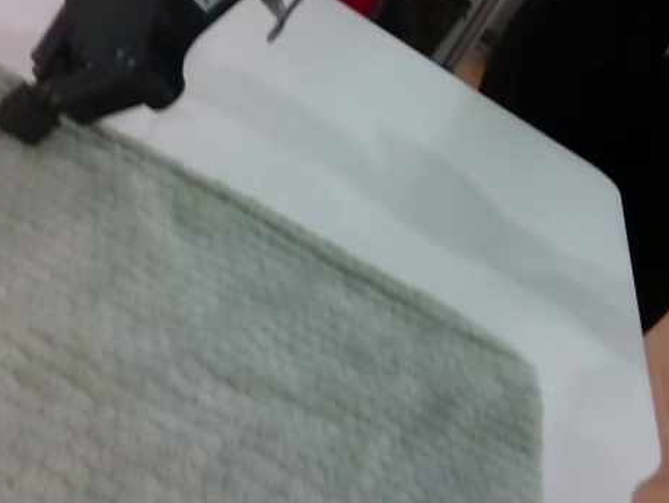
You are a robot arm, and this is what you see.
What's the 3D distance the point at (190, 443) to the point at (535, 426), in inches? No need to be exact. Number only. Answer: 7
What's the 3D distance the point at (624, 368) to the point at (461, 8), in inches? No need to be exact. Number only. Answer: 95
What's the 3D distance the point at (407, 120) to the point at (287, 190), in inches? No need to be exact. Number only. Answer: 8
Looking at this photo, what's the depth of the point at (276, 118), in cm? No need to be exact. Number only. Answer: 54
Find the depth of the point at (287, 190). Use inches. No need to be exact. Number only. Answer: 19
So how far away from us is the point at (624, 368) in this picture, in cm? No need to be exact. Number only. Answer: 52
